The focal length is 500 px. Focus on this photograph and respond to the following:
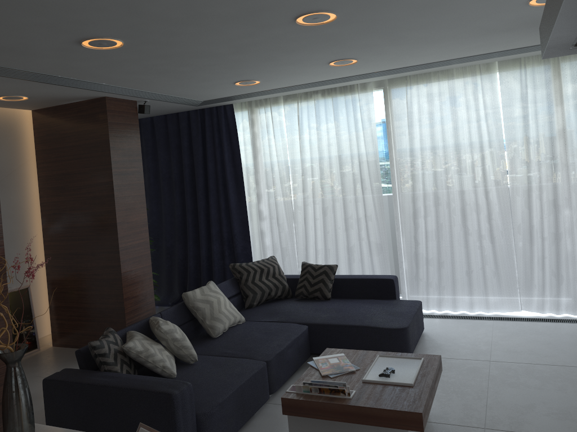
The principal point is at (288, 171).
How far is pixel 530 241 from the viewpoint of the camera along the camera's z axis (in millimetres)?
4897

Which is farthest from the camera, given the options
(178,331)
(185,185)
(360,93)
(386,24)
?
(185,185)

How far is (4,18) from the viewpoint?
2560mm

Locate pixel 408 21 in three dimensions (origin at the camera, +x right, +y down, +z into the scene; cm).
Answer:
(79, -99, 327)

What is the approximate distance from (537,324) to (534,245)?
2.46 ft

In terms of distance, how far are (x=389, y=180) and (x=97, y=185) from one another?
314 cm

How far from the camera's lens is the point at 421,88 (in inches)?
210

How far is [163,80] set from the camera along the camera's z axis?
174 inches

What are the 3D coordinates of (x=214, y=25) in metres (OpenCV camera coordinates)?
(-0.44, -0.88, 2.99)

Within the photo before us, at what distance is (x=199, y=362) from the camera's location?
11.9 feet

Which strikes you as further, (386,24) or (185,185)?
(185,185)

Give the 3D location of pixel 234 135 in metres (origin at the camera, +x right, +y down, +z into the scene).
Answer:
(-0.68, -0.45, 6.23)

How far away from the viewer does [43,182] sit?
5.32 meters

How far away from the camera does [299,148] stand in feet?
19.7

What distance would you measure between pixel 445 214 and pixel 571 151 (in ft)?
4.38

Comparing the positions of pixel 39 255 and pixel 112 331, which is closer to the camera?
pixel 112 331

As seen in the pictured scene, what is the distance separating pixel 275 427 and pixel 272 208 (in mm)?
3168

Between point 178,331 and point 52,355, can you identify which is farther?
point 52,355

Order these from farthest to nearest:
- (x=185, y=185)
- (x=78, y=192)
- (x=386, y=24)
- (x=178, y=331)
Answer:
(x=185, y=185), (x=78, y=192), (x=178, y=331), (x=386, y=24)

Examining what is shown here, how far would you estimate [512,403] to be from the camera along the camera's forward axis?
3.25 m

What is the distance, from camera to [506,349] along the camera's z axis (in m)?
4.16

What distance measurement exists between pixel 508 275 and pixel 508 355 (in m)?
1.20

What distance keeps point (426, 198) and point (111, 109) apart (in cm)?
340
